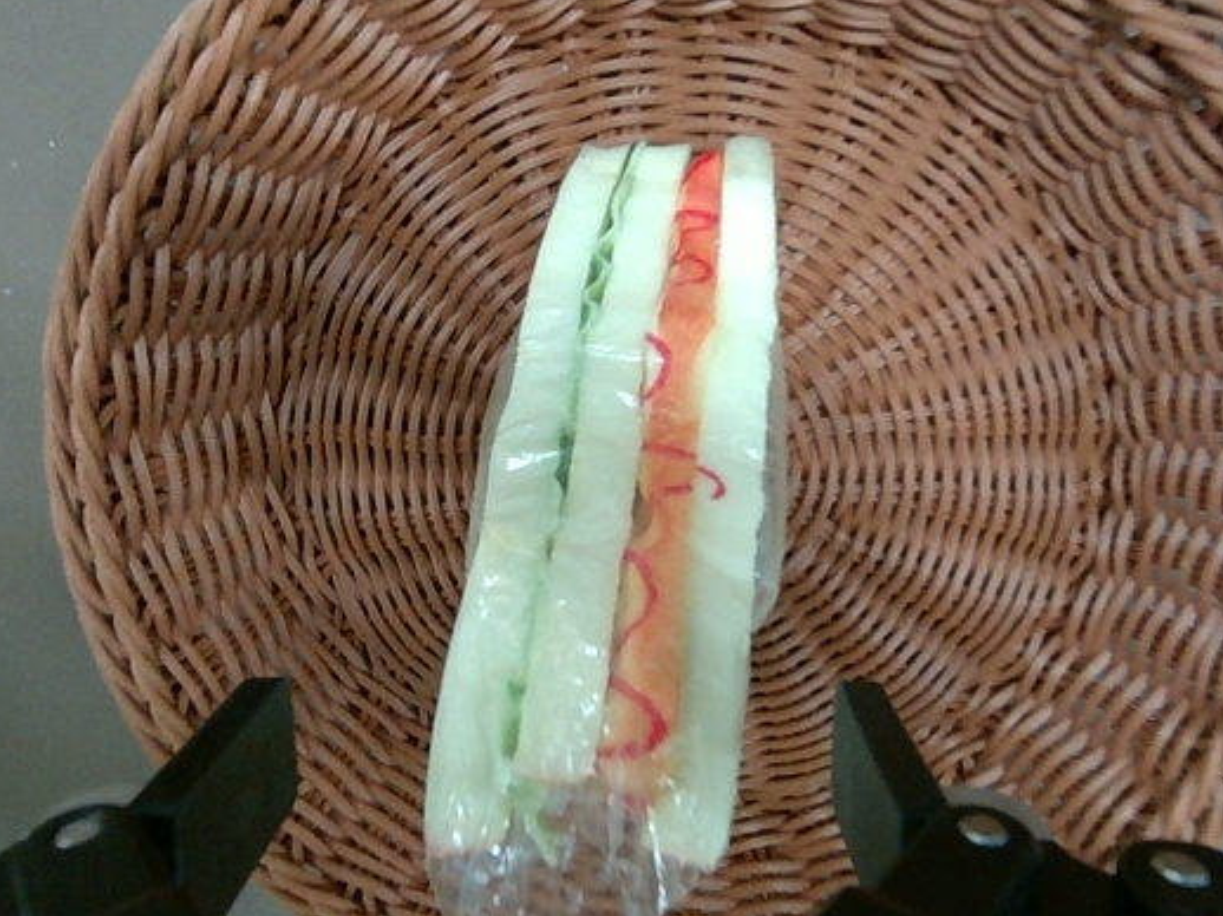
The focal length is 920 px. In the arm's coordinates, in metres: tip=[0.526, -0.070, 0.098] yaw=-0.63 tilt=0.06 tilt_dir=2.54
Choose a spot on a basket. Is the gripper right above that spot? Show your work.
Basket: pixel (1011, 296)
Going straight down, the gripper lands at: (571, 694)
Error right in the picture ≈ 0.100 m
Error up in the picture ≈ 0.066 m
Picture right, in the arm's axes = (cos(yaw), sin(yaw)) = (cos(-0.63), sin(-0.63)) = (0.808, -0.589)
Picture up, in the arm's axes = (-sin(yaw), cos(yaw)) = (0.589, 0.808)
Move = error right × picture right + error up × picture up = 0.100 × (0.808, -0.589) + 0.066 × (0.589, 0.808) = (0.120, -0.006) m
New position = tip + move = (0.526, -0.070) + (0.120, -0.006) = (0.646, -0.076) m
Length of the move = √(0.120² + (-0.006)²) = 0.120 m
Lined up (within 0.02 m)? 0.120 ≥ 0.02, so no
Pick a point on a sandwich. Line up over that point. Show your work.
Sandwich: pixel (629, 534)
Going straight down, the gripper lands at: (571, 694)
Error right in the picture ≈ 0.012 m
Error up in the picture ≈ 0.033 m
Picture right, in the arm's axes = (cos(yaw), sin(yaw)) = (cos(-0.63), sin(-0.63)) = (0.808, -0.589)
Picture up, in the arm's axes = (-sin(yaw), cos(yaw)) = (0.589, 0.808)
Move = error right × picture right + error up × picture up = 0.012 × (0.808, -0.589) + 0.033 × (0.589, 0.808) = (0.029, 0.020) m
New position = tip + move = (0.526, -0.070) + (0.029, 0.020) = (0.555, -0.050) m
Length of the move = √(0.029² + 0.020²) = 0.035 m
Already lined up (within 0.02 m)? 0.035 ≥ 0.02, so no
